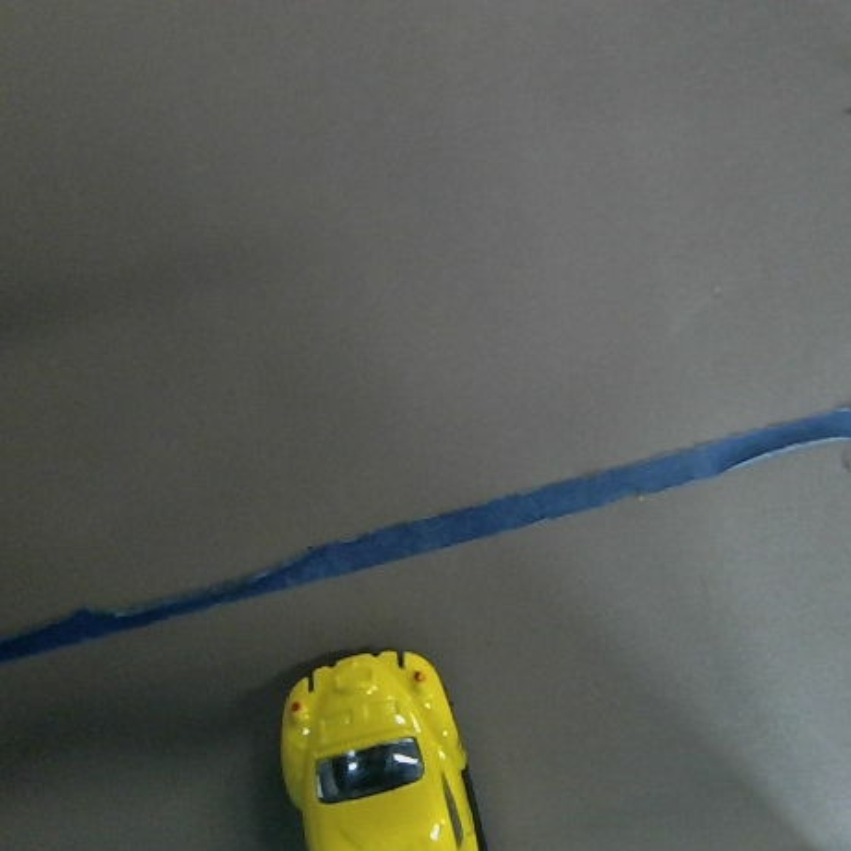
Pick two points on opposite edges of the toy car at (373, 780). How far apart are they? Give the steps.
Physical size ~ 4.4 cm
Edges: (292, 798), (465, 760)
Apparent size = sqrt((465 - 292)**2 + (798 - 760)**2) = 177 px
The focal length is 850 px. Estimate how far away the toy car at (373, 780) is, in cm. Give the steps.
Distance = focal length * physical size / apparent size = 850 * 4.4 / 177 = 21.1 cm
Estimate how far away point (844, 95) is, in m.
0.24
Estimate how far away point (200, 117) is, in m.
0.23
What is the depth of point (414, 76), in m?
0.23
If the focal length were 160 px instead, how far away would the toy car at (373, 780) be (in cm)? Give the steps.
Distance = focal length * physical size / apparent size = 160 * 4.4 / 177 = 4.0 cm
